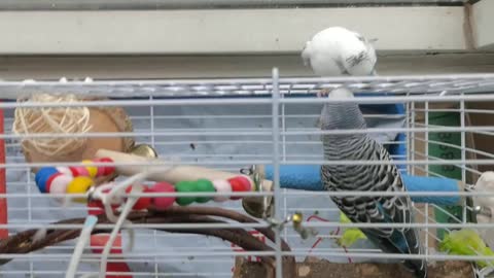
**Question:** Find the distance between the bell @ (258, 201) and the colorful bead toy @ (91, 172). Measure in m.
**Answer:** 0.106 m

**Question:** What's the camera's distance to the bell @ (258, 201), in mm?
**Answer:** 502 mm

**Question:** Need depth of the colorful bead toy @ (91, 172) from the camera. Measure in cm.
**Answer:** 44.4 cm

